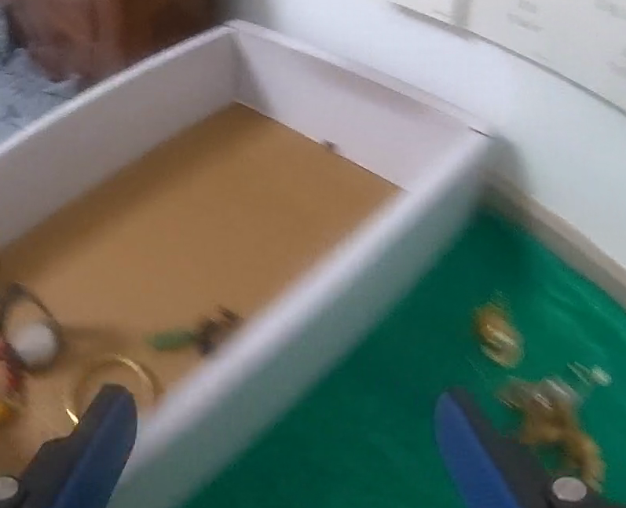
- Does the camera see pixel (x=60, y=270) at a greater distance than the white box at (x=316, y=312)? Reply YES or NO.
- YES
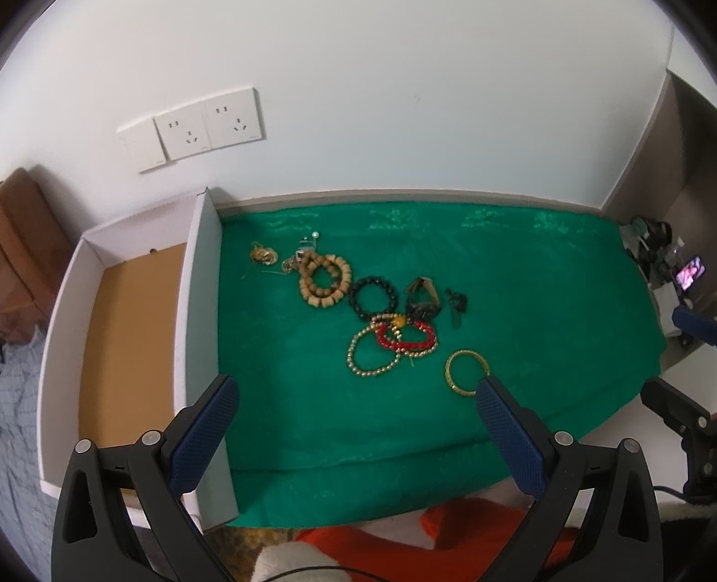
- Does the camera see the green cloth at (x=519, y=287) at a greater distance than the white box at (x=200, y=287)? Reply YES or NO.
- YES
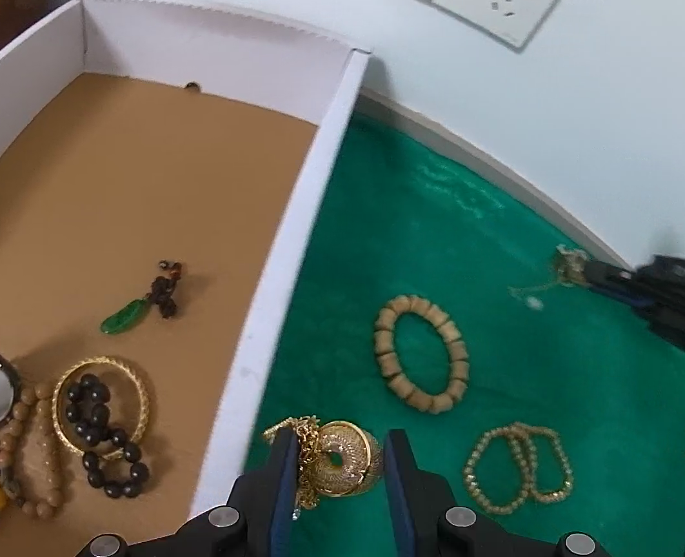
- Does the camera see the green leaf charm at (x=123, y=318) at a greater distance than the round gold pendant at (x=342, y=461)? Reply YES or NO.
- YES
